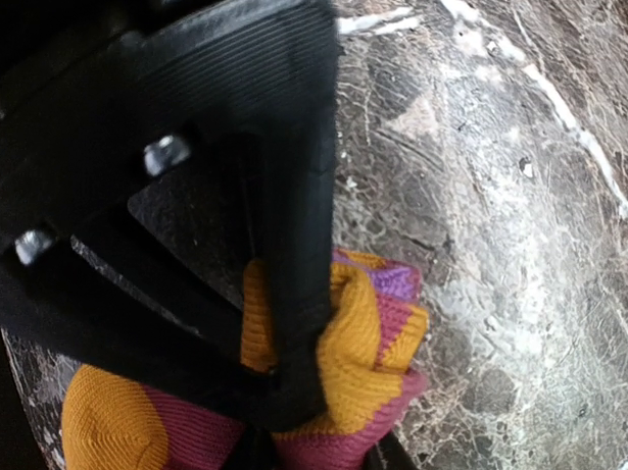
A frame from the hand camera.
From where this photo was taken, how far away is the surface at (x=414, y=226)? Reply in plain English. Close to 95 mm.
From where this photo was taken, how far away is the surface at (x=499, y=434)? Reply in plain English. Close to 87 mm.
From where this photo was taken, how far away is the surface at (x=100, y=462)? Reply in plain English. Close to 73 mm.
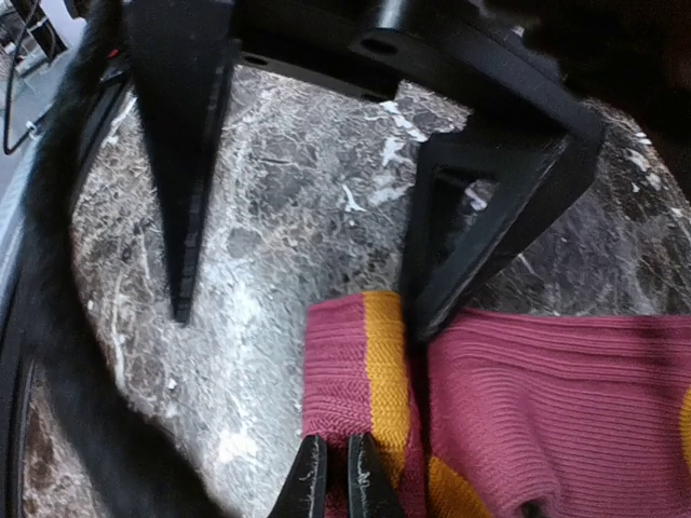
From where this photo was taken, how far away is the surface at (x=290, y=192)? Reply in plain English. Close to 168 mm.
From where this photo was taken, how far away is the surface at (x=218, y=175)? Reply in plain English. Close to 185 mm.
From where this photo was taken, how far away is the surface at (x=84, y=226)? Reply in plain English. Close to 192 mm.
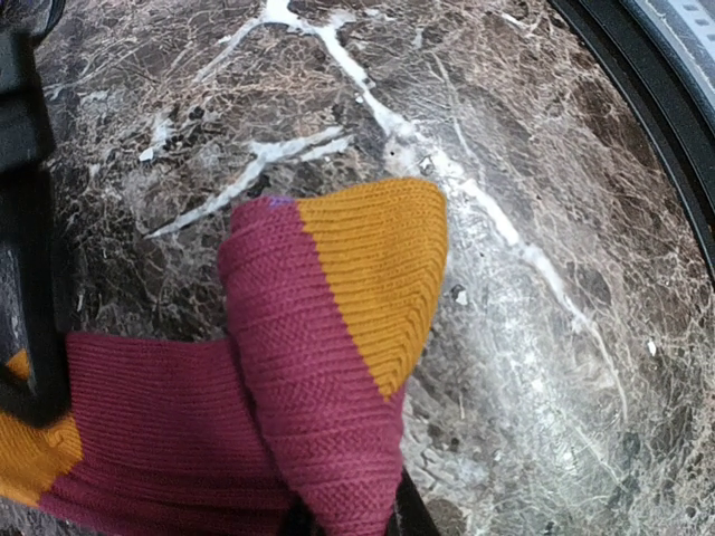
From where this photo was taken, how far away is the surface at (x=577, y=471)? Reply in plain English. Close to 93 mm.
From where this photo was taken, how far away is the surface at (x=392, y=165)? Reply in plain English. Close to 112 mm.
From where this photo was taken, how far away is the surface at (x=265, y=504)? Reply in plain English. Close to 92 mm.
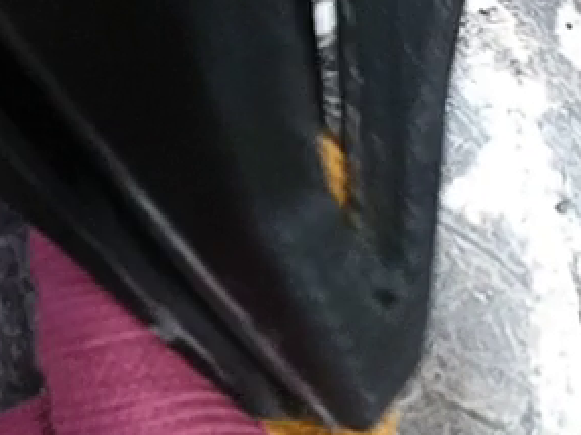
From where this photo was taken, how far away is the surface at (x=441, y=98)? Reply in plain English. Close to 74 mm.
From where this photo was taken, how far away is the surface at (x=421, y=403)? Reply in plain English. Close to 102 mm.
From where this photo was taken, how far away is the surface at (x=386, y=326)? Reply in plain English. Close to 73 mm.
